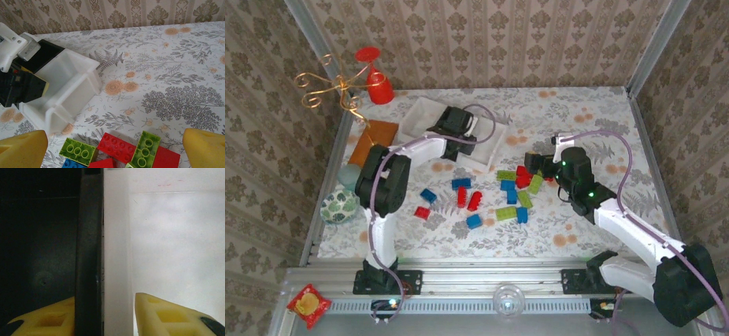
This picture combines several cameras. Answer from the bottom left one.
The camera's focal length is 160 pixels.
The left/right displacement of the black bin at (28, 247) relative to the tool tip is 7.4 cm left.
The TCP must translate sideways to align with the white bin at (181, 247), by 5.9 cm right.
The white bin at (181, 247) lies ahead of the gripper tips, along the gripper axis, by 5.0 cm.
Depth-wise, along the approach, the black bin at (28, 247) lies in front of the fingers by 6.0 cm.
